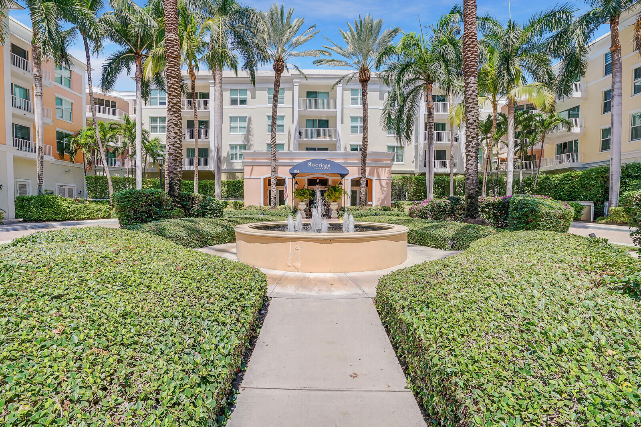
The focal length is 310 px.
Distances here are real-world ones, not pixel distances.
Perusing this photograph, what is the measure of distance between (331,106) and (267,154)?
981 centimetres

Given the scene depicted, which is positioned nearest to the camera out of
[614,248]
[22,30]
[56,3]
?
[614,248]

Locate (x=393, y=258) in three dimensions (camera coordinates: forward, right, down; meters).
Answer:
(7.93, 1.86, 1.16)

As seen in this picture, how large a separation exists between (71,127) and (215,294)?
3487cm

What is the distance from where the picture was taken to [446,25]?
66.0ft

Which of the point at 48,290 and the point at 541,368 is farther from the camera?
the point at 48,290

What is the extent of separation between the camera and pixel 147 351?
2.65m

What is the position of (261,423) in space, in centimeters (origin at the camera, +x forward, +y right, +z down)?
(277, -53, 188)

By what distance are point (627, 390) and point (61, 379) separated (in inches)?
149

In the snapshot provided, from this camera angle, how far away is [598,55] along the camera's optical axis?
2552 centimetres

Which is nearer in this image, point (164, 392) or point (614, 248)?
point (164, 392)

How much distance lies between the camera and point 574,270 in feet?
13.7

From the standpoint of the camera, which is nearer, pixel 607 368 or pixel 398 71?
pixel 607 368

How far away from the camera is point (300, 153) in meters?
25.2

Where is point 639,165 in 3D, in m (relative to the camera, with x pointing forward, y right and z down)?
(19.44, 20.01, -3.01)

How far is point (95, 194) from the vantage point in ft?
94.9

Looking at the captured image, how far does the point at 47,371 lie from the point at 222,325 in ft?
4.79

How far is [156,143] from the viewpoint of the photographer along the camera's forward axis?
30.6 metres

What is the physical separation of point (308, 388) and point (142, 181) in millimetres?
27084

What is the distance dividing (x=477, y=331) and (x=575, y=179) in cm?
2720

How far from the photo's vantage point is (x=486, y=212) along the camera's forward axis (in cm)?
1344

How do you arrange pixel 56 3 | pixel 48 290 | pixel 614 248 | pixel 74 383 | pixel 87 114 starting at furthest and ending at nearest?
1. pixel 87 114
2. pixel 56 3
3. pixel 614 248
4. pixel 48 290
5. pixel 74 383

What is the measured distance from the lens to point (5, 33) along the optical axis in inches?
738
